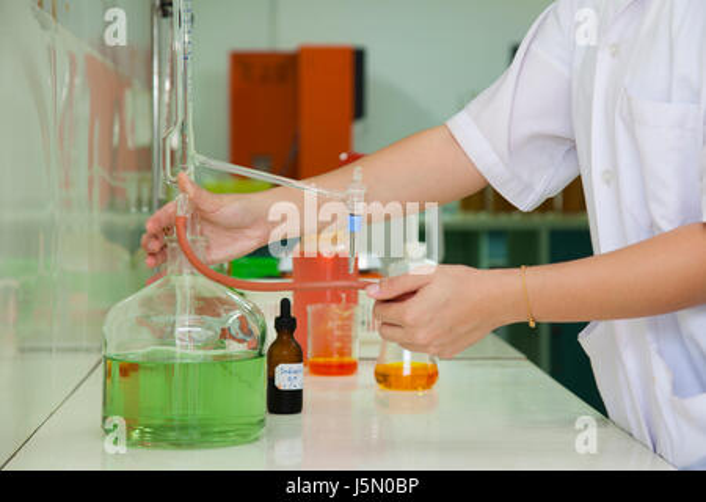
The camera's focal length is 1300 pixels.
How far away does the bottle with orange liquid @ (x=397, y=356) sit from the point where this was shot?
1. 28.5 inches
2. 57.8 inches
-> 2
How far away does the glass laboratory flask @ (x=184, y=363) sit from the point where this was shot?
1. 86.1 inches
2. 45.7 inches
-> 2
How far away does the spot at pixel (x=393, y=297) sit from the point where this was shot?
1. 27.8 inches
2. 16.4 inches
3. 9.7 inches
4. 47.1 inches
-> 4
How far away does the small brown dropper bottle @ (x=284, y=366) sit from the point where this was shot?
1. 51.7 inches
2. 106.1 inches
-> 1
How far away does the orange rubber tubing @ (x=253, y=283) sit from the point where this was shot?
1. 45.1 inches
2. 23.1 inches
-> 1
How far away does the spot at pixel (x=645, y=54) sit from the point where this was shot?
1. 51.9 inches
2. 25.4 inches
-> 1
